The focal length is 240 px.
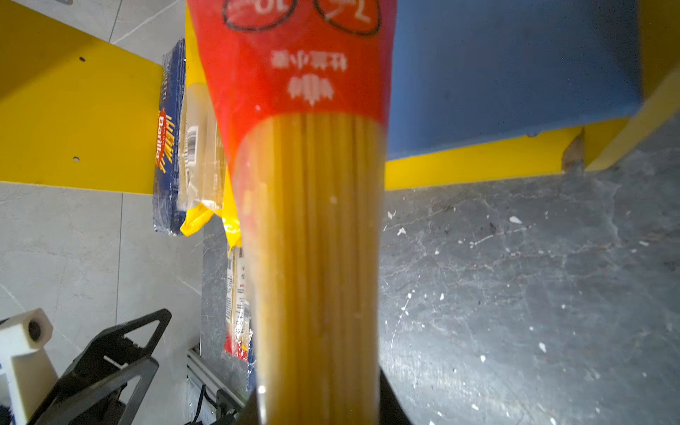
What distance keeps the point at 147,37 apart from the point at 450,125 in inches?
26.61

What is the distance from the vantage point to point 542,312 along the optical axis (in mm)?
209

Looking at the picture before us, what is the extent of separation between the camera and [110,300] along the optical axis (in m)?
0.607

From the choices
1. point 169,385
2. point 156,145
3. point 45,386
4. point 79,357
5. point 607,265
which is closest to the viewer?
point 607,265

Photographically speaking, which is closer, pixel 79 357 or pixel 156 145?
pixel 79 357

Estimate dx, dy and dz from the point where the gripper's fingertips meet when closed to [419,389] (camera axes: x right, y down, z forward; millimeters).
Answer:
(110, 141, 180)

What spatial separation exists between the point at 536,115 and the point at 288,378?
13.7cm

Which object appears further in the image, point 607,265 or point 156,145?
point 156,145

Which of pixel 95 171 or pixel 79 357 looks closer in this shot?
pixel 79 357

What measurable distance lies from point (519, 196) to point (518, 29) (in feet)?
0.518

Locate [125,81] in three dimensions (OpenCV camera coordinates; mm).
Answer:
(-301, -186, 360)

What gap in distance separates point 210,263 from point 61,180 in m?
0.388

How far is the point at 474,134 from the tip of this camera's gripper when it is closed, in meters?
0.121

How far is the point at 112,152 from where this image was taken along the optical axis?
0.345 metres

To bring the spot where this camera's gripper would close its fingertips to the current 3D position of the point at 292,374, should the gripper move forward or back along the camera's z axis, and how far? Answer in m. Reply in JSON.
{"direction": "back", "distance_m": 0.044}

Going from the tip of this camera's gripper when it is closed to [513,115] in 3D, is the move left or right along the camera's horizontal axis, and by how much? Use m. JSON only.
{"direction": "right", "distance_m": 0.089}

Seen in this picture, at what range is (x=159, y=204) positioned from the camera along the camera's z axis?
34.5cm

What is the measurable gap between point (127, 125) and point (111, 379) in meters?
0.320

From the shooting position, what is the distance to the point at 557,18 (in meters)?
0.102

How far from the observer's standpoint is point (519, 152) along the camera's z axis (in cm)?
21.3

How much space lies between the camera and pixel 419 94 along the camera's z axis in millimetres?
140

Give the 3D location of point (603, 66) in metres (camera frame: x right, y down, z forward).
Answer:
(0.109, -0.054, 0.093)

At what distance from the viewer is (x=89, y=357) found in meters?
0.269

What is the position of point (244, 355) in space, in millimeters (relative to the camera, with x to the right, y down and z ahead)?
(-163, 271, 482)

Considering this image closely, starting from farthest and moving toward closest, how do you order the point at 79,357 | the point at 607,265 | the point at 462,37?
the point at 79,357 → the point at 607,265 → the point at 462,37

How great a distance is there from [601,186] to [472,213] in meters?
0.090

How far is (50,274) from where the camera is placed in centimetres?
53.4
